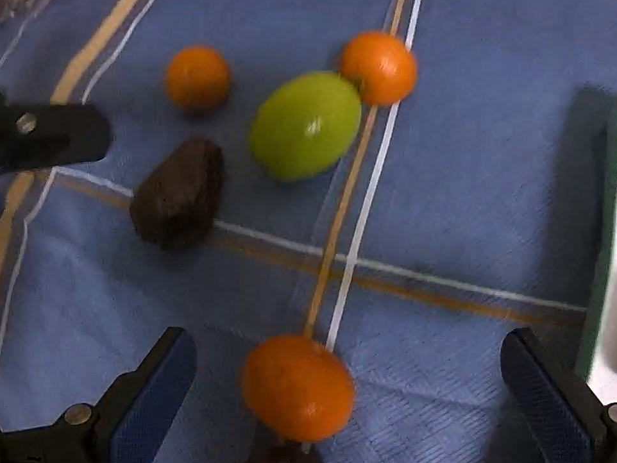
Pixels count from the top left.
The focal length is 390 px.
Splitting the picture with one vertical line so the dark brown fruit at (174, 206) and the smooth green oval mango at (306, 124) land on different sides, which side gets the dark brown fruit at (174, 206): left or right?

left

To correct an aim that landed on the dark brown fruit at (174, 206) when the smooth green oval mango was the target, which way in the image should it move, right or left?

right

